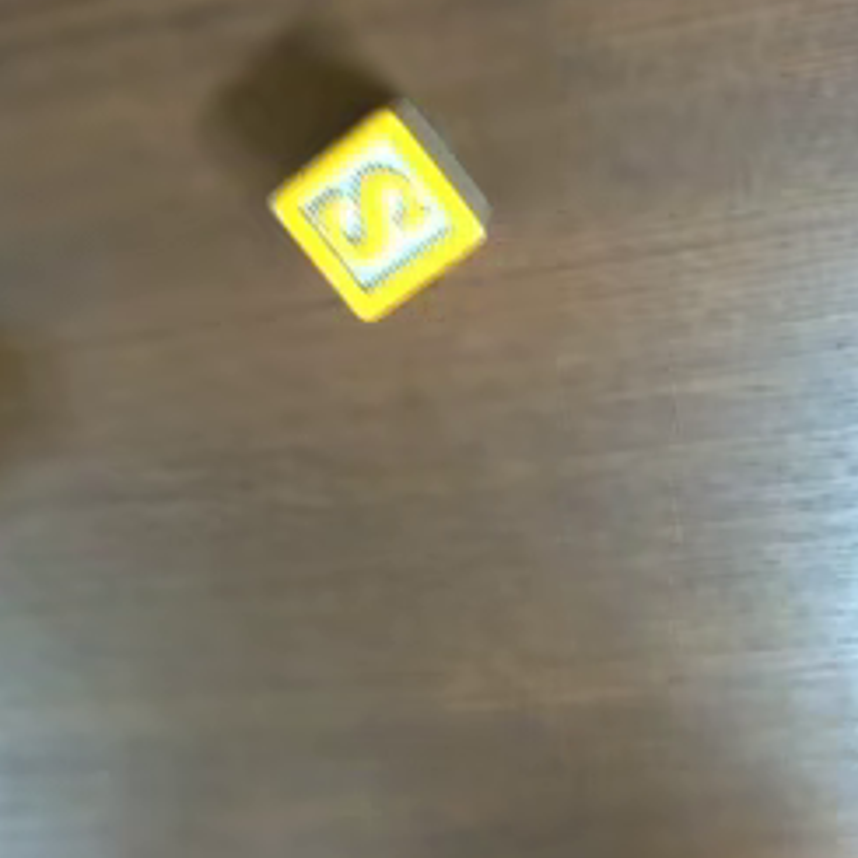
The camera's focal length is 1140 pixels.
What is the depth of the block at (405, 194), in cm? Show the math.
Physical size ≈ 3.3 cm
Edges: (317, 263), (453, 158)
Size in pixels = √((453 − 317)² + (263 − 158)²) = 172 px
Distance = focal length × physical size / size in pixels = 1140 × 3.3 / 172 = 21.9 cm
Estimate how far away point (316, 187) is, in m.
0.220
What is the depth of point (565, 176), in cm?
24.2
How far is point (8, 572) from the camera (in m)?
0.288
